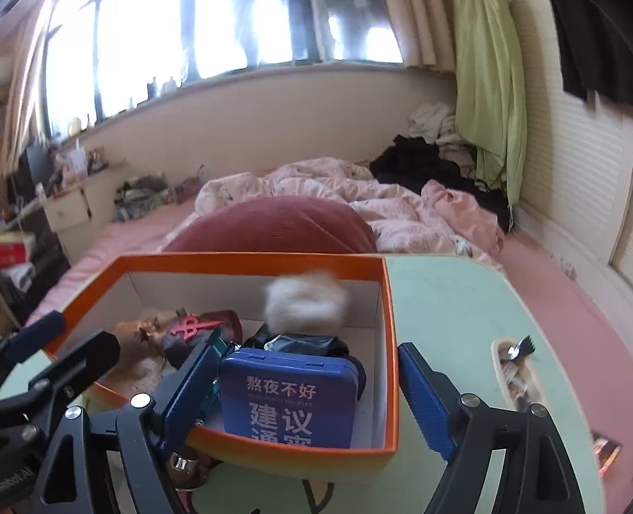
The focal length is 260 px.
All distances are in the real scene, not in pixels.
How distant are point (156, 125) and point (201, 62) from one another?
0.427 m

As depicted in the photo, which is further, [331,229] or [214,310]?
[331,229]

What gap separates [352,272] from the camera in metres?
0.179

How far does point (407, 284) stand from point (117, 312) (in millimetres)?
289

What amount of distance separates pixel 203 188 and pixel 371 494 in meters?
0.792

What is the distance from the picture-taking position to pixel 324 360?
0.353 feet

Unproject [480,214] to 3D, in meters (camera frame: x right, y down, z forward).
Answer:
(0.383, -0.106, 0.530)

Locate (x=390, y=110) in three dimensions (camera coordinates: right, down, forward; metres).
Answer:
(0.369, -0.725, 1.126)

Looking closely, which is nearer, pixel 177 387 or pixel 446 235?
pixel 177 387

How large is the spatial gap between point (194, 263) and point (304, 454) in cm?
16.9

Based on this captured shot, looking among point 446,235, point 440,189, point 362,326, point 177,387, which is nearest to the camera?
point 177,387

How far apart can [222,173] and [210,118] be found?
30.7cm

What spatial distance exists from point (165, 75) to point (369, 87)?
1.082 m

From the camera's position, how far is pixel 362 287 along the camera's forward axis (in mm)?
182

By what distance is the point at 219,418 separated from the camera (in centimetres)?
12.8

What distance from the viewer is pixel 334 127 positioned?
118.2 cm

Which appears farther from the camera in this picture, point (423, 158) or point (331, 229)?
point (423, 158)

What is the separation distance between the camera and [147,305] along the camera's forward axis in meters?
0.231

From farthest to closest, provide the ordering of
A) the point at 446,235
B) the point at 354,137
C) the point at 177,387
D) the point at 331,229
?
the point at 354,137, the point at 446,235, the point at 331,229, the point at 177,387

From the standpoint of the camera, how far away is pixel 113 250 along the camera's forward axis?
81.5 centimetres

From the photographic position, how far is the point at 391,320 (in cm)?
12.2

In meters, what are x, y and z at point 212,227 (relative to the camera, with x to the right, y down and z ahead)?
(-0.146, -0.043, 0.352)

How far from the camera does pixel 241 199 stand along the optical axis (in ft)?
2.241
